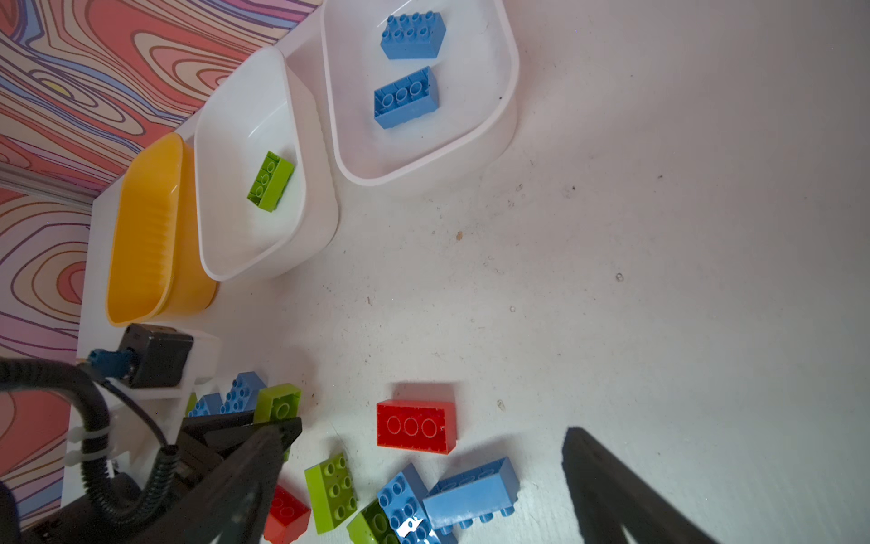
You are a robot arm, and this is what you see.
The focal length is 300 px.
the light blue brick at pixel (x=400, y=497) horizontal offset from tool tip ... left 0.5 in
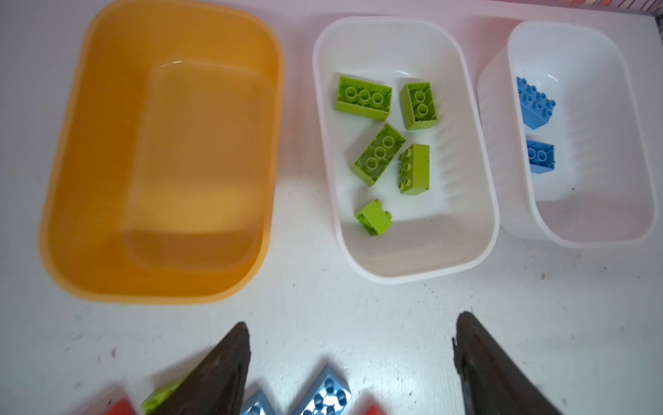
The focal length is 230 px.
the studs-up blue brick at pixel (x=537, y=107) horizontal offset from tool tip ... right 10.6 in
